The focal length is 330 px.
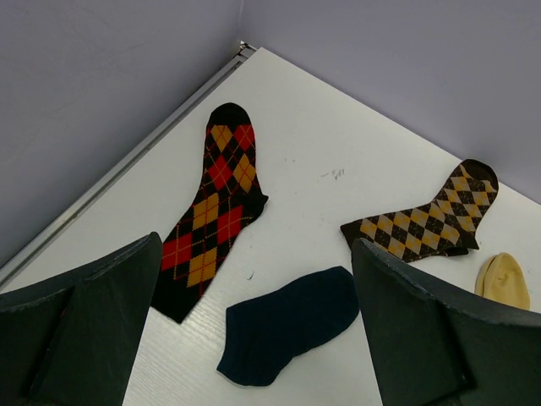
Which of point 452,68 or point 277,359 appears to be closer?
point 277,359

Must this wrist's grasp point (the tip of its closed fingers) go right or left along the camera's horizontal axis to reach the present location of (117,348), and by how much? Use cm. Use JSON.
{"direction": "left", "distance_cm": 4.4}

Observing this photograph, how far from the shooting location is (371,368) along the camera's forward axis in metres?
0.39

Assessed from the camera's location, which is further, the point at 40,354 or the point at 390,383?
the point at 390,383

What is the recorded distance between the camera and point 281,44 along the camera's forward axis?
0.61 metres

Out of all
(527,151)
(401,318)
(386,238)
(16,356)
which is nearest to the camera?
(16,356)

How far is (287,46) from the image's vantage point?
60.2 cm

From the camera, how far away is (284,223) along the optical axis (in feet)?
1.51

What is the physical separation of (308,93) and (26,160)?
17.15 inches

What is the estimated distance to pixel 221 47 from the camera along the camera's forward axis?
0.60 meters

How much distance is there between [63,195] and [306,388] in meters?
0.39

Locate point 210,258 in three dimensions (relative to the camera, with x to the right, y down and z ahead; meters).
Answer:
(-0.072, 0.066, 0.408)

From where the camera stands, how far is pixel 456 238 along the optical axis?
0.47 metres

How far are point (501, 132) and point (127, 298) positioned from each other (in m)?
0.60

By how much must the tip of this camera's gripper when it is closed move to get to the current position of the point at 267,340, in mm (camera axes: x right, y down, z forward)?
(4, 135, 224)

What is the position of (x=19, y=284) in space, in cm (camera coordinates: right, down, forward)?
(-27.8, 8.9, 36.5)

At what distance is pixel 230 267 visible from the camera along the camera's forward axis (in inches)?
16.37

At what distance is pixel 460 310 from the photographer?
0.230 ft

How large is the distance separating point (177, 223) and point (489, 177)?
0.51 metres

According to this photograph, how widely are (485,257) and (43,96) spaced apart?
610 mm

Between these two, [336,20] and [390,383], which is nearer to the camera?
[390,383]

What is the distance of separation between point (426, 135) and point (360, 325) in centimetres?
36.5

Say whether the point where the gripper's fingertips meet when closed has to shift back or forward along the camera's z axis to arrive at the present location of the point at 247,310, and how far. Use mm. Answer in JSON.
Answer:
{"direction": "forward", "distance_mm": 234}

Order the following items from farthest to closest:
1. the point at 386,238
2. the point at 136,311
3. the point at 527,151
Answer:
1. the point at 527,151
2. the point at 386,238
3. the point at 136,311

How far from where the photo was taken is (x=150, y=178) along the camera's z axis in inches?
17.84

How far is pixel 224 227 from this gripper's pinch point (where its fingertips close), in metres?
0.29

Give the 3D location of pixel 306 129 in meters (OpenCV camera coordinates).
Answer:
(0.061, -0.124, 0.547)
